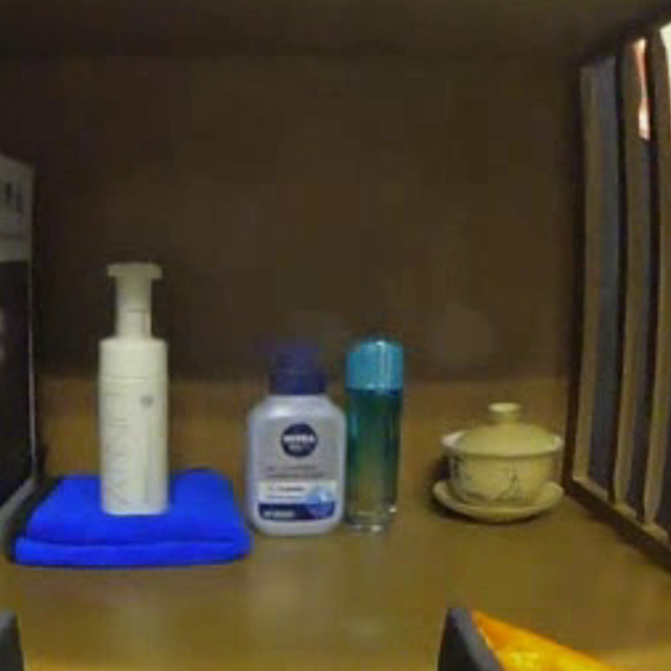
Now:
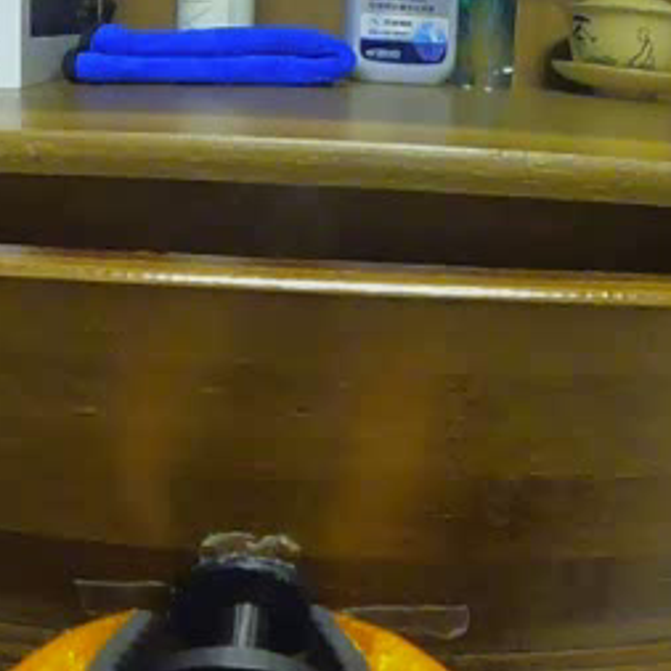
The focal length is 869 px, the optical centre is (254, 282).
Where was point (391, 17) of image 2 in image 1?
[285, 485]
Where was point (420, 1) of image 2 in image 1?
[310, 469]
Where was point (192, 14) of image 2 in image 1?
[113, 482]
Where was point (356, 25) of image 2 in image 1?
[255, 493]
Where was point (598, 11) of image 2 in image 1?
[472, 455]
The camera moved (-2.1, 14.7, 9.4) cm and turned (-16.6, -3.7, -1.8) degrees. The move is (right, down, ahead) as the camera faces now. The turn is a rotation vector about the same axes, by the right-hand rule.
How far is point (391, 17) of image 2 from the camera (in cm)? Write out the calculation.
Match in image 1: (285, 485)
Lens distortion: too large to triangulate
Estimated depth: about 44.1 cm
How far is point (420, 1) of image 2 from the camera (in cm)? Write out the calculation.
Match in image 1: (310, 469)
Lens distortion: too large to triangulate
Estimated depth: about 43.8 cm
